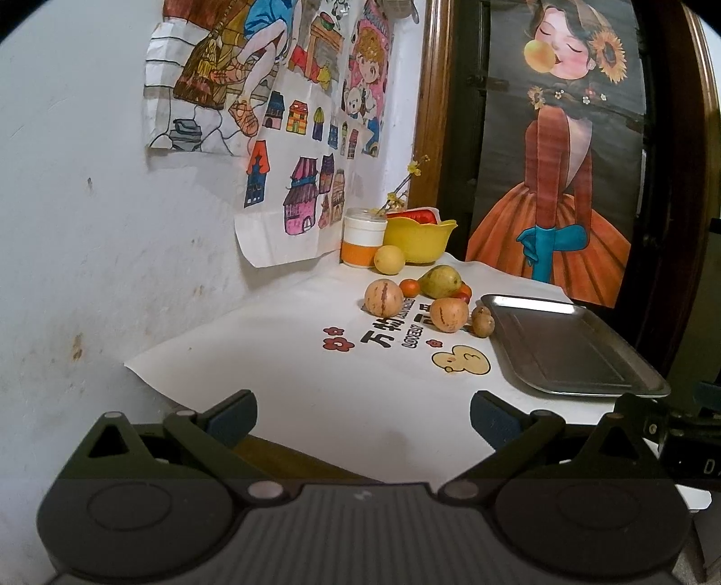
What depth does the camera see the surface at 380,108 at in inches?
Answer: 26.6
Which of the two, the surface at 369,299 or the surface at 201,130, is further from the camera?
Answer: surface at 369,299
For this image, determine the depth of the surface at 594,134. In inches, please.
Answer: 31.2
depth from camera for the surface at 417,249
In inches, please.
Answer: 26.9
